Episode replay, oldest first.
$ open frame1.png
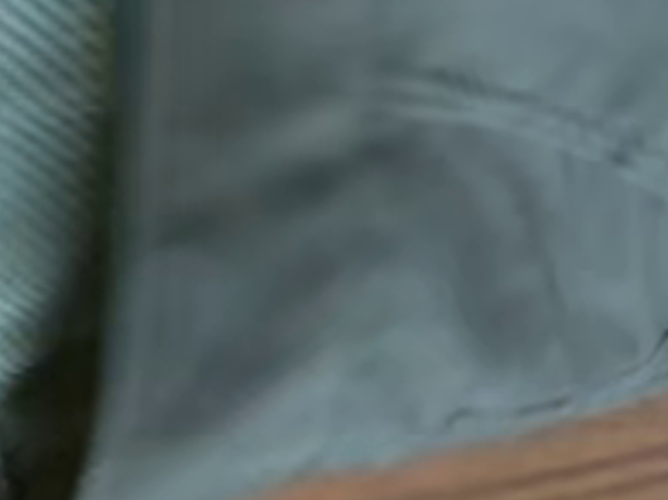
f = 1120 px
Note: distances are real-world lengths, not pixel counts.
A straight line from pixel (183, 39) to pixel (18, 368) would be 54 millimeters long.
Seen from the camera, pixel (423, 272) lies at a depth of 184 millimeters.
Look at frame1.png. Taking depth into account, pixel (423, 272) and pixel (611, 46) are 46 millimeters apart.
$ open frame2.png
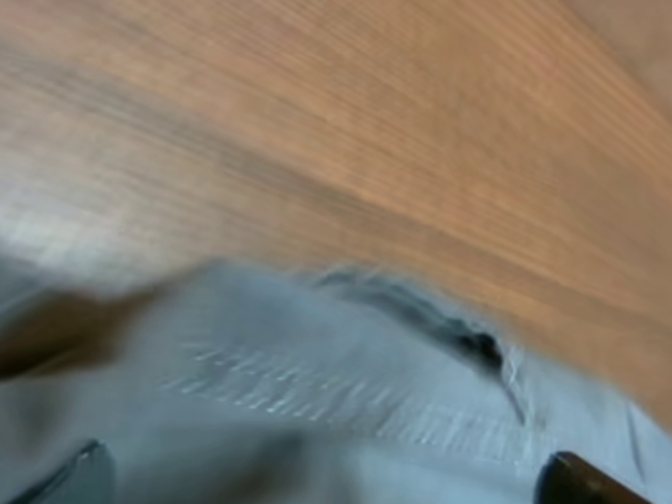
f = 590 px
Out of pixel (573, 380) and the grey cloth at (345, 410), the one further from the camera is pixel (573, 380).
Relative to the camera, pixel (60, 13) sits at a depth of 129 millimeters.
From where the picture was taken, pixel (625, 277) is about 328 millimeters away.
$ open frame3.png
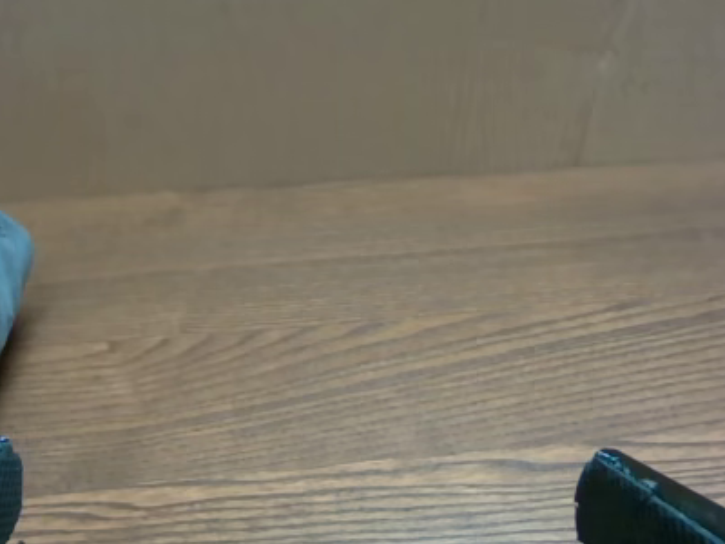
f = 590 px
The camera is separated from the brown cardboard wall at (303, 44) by 541 millimeters.
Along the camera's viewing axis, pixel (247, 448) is 312 millimeters out.
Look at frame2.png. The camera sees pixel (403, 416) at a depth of 183 millimeters.
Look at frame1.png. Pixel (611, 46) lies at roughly 172 millimeters from the camera.
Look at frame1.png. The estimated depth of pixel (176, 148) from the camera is 144 millimeters.
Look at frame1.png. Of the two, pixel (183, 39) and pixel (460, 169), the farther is pixel (460, 169).
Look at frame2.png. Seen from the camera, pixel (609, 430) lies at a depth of 278 millimeters.
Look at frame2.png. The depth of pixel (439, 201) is 216 millimeters.
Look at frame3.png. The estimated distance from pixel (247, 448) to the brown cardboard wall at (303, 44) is 383 millimeters.
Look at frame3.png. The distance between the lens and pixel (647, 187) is 619 millimeters.
